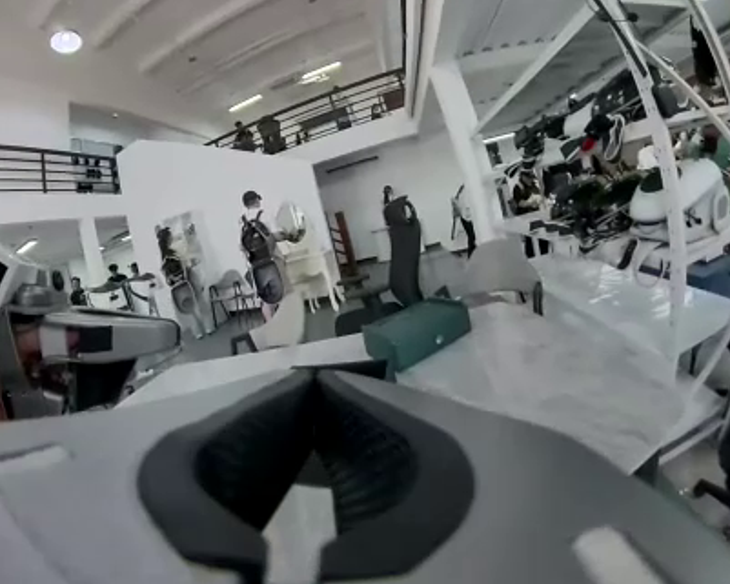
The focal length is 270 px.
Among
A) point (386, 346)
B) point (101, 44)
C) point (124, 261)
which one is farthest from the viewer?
point (124, 261)

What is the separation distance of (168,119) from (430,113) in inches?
251.48

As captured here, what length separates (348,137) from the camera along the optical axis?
4.47 metres

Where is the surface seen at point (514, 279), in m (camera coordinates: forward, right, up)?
(1.309, 0.732, 0.042)

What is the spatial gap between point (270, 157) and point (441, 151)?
3644 mm

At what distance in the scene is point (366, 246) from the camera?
5.91 meters

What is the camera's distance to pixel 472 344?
2.198 feet

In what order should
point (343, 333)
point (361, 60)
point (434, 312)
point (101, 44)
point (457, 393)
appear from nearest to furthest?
1. point (457, 393)
2. point (434, 312)
3. point (343, 333)
4. point (101, 44)
5. point (361, 60)

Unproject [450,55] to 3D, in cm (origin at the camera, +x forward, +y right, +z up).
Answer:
(198.7, 91.8, 215.3)

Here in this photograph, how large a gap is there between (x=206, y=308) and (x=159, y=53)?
613.0 cm

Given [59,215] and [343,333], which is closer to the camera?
[343,333]

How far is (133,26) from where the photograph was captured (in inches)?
103.81

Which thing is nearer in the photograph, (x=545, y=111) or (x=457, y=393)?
(x=457, y=393)

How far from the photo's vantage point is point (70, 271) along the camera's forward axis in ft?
13.14

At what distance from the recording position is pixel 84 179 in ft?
11.07

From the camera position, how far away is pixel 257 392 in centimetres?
9.0

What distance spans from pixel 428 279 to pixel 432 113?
2.63 meters

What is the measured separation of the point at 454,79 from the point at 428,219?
11.905 ft

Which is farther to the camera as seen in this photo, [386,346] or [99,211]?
[99,211]

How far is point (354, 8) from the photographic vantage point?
14.081ft

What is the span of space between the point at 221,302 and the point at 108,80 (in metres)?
5.75

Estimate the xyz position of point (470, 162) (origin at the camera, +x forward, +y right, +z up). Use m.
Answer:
(2.387, 1.043, 1.177)

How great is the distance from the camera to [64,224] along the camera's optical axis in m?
2.97
